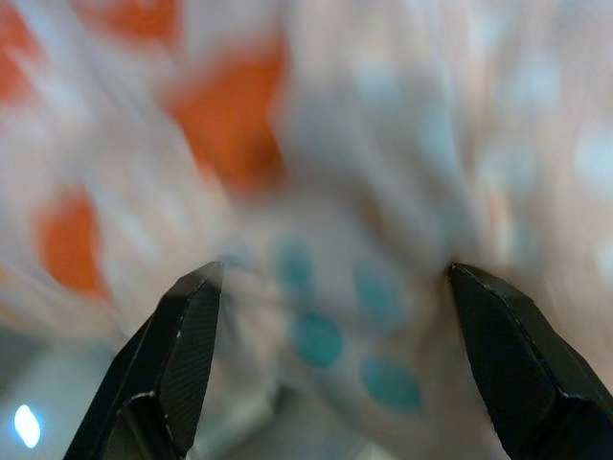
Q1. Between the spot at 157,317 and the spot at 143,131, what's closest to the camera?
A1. spot at 157,317

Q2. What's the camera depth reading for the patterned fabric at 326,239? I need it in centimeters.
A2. 10.0

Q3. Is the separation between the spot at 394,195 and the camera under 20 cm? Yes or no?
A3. Yes

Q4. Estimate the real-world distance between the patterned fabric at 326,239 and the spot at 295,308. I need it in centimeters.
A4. 2.2

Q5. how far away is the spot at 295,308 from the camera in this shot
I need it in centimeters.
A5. 10.6

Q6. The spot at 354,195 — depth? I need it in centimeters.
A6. 9.4

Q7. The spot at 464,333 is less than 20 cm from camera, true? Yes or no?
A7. Yes

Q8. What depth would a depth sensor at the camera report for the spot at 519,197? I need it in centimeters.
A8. 9.0

